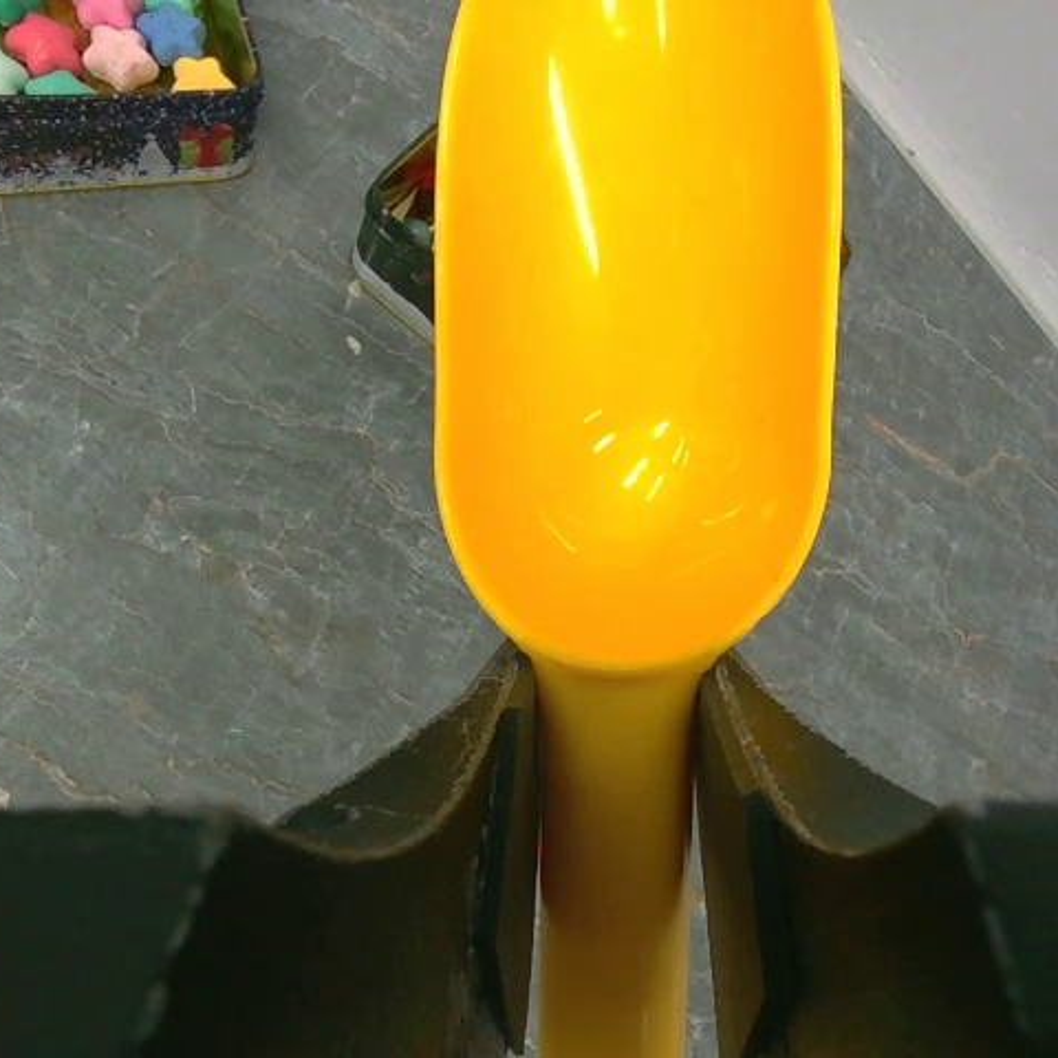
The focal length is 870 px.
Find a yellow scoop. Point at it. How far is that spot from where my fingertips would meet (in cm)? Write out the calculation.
Where the fingertips would meet: pixel (622, 651), depth ≈ 14.9 cm
Yellow scoop: pixel (640, 164), depth ≈ 12.2 cm
Ahead = object depth − fingertip depth = 12.2 − 14.9 = -2.7 cm
Right of the fingertips ≈ 0.3 cm
Down from the fingertips ≈ -7.3 cm
Straight-line distance = √(ahead² + right² + down²) = √((-2.7)² + 0.3² + (-7.3)²) = 7.8 cm
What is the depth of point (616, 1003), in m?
0.13
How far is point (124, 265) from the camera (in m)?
0.32
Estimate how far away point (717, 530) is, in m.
0.12
